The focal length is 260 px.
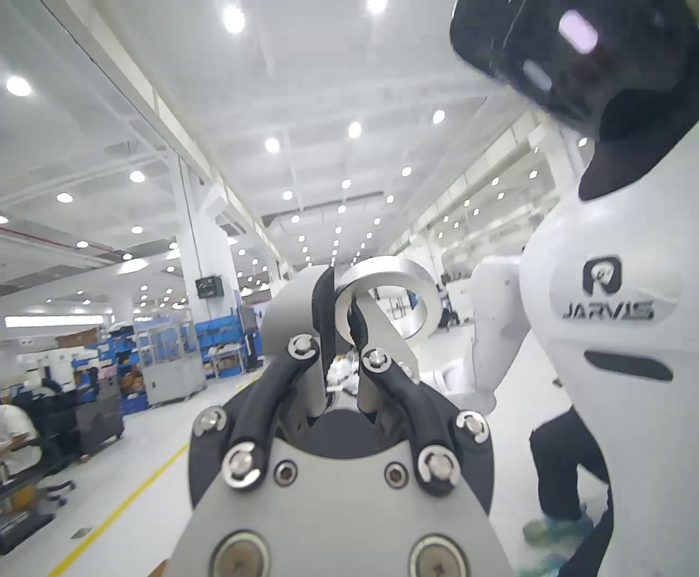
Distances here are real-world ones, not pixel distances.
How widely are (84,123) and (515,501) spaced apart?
7.028 m

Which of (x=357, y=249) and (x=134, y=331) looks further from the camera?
(x=357, y=249)

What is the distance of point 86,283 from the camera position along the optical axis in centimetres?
704.9

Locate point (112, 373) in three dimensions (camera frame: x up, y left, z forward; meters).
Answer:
(-1.959, 5.544, 6.046)

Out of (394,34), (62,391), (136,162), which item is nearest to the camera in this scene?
(62,391)

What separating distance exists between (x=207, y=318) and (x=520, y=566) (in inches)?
268.08

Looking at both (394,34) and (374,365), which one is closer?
(374,365)

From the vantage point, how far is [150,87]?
3.879m

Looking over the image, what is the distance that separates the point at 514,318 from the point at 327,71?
219.57 inches

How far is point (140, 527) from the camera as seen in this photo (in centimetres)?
171.2

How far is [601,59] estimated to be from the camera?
19.5 cm

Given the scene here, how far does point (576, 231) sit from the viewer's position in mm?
230

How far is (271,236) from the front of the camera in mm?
8888

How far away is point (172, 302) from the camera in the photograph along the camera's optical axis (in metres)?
7.387

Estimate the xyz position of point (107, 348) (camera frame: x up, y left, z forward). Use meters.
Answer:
(-1.382, 5.797, 6.197)

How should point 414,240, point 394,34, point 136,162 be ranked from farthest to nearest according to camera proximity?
point 414,240, point 136,162, point 394,34

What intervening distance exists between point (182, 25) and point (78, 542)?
19.224 ft

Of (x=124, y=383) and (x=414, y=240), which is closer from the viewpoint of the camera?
(x=124, y=383)

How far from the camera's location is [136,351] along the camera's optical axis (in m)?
6.087

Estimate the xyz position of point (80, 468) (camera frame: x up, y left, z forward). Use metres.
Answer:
(-2.161, 3.206, 2.893)

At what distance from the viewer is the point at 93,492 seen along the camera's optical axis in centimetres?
231.1

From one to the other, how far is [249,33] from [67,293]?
8.151 meters

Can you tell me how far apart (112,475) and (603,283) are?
416.3cm
